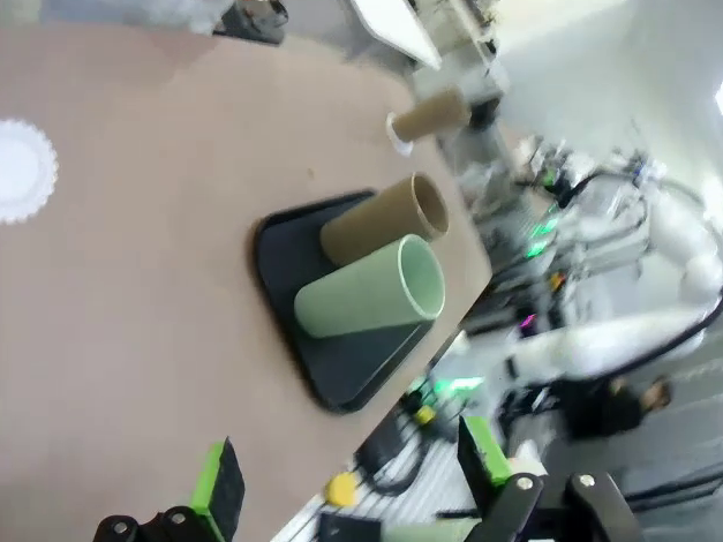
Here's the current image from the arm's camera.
- What distance is the table at (x=130, y=292) from the camera at?
a: 1087 millimetres b: 586 millimetres c: 316 millimetres
- c
- What distance is the point at (x=400, y=13) from the camera at?
a: 284 millimetres b: 567 millimetres c: 142 millimetres d: 1131 millimetres
- d
- What distance is the point at (x=596, y=502) from the camera at?
a: 117 millimetres b: 75 millimetres c: 30 millimetres d: 47 millimetres
- b
- What distance is the point at (x=201, y=158) from the camera at?
a: 722 millimetres b: 417 millimetres c: 240 millimetres
- b
